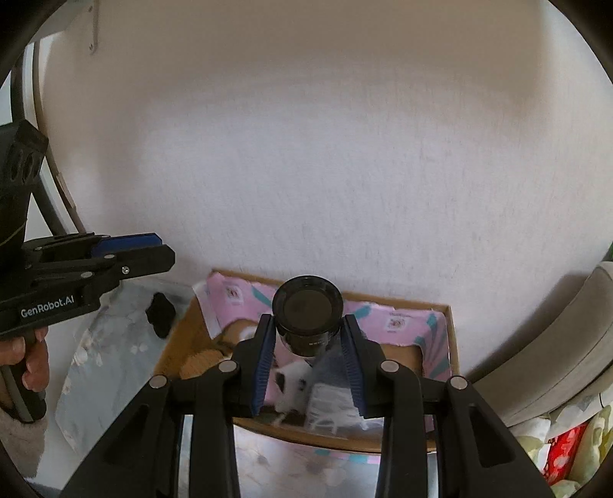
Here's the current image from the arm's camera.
distance from camera to point (155, 167): 23 cm
farther from camera (point (255, 208) vs point (337, 315)): Point (255, 208)
less depth (point (140, 116) vs point (222, 274)): Point (140, 116)
point (446, 275) depth from viewpoint: 23 cm
